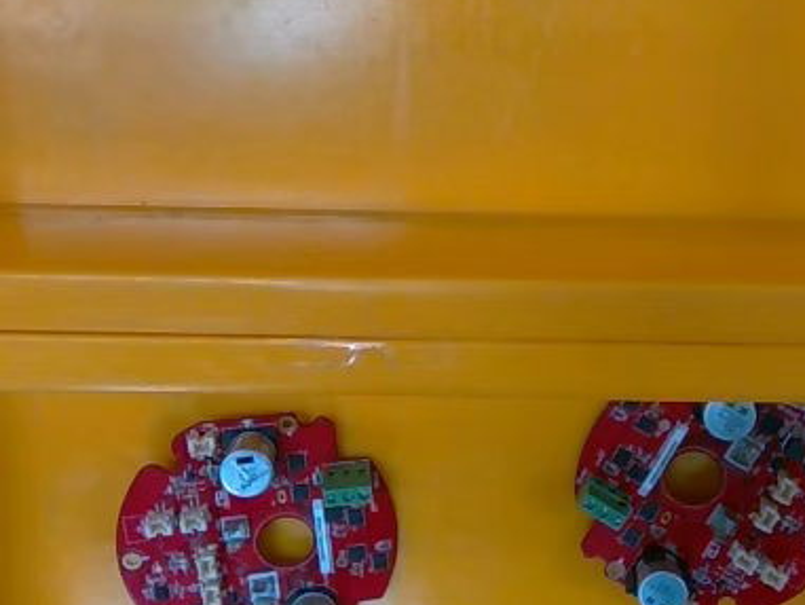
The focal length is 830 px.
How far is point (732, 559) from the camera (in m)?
0.274
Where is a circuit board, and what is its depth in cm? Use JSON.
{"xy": [195, 544], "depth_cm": 27.2}
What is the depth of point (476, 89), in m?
0.247
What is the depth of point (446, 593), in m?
0.293
